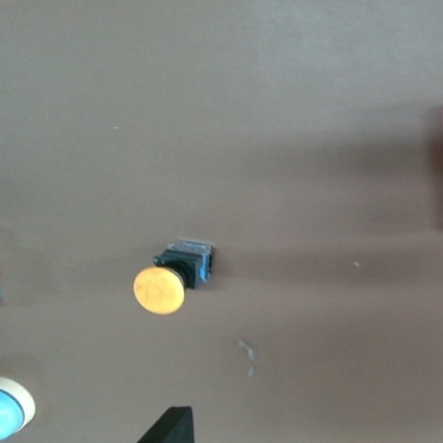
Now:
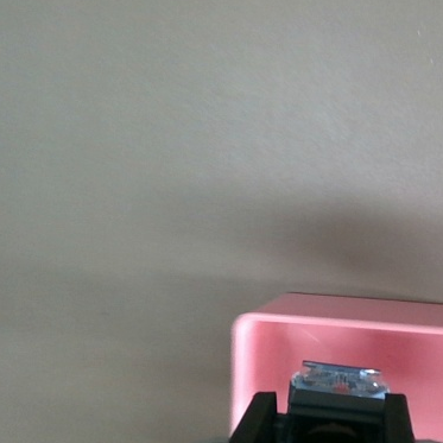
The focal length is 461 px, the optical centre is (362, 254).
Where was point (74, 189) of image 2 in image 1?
[287, 61]
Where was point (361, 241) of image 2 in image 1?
out of view
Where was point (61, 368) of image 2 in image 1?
[303, 195]
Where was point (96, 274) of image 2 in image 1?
[314, 121]
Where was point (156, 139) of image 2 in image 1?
[337, 8]
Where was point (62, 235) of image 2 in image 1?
[286, 98]
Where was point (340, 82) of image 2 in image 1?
out of view
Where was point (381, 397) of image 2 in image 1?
on the gripper
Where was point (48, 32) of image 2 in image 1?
out of view
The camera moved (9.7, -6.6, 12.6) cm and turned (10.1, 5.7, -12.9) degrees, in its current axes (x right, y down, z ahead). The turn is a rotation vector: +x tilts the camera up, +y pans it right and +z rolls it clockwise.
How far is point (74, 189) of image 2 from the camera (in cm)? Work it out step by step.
In image 1: (287, 61)
Lens distortion: small
Without the rotation = (287, 61) rotated by (-10.1, -5.7, 12.9) degrees = (280, 132)
Parallax in x = 280 - 74 = 206 px
Pixels from centre = 280 - 362 = -82 px
Depth = (focal length * move right - pixels from centre * move ahead) / parallax = (461 * 9.7 - (-82) * 12.6) / 206 = (4471.7 - (-1033.2)) / 206 = 5504.9 / 206 = 26.7 cm
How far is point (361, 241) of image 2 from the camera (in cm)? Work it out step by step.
In image 1: out of view, so can't triangulate
Depth ≈ 27.0 cm
